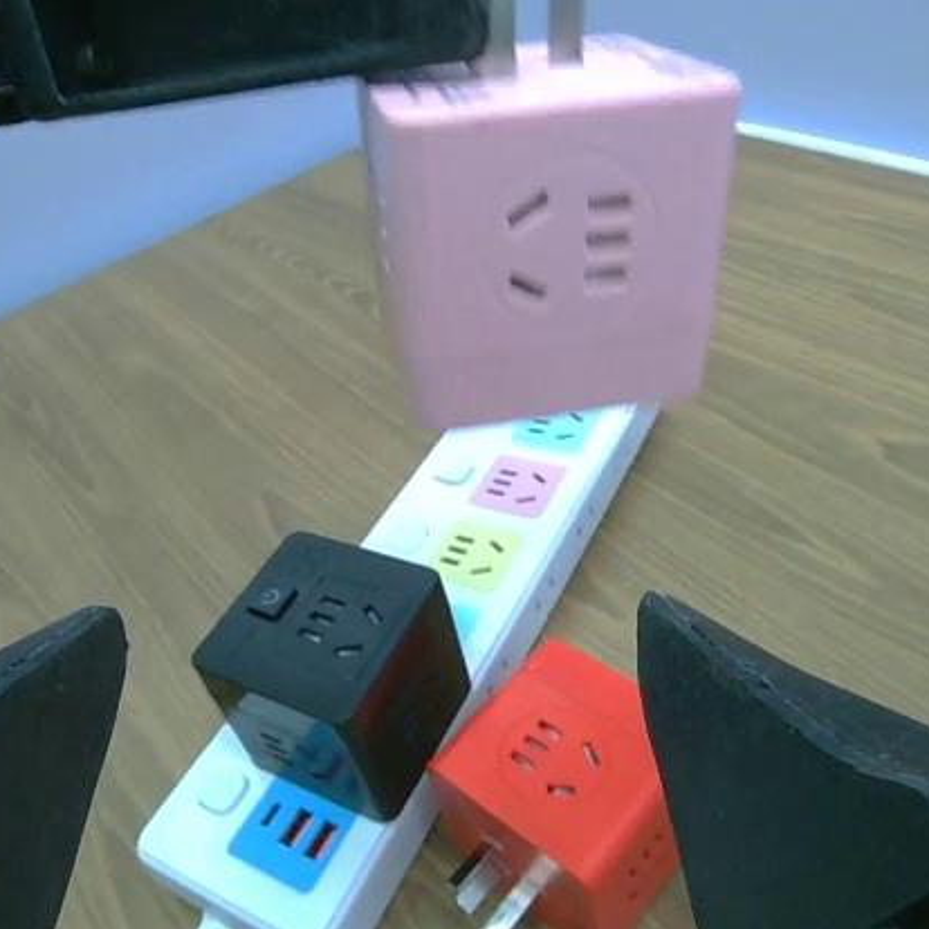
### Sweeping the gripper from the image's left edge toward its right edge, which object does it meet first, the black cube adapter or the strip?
the black cube adapter

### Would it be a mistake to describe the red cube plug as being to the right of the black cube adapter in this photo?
no

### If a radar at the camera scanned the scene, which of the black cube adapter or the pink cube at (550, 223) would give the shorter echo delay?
the pink cube

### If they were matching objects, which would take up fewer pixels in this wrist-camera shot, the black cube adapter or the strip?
the strip

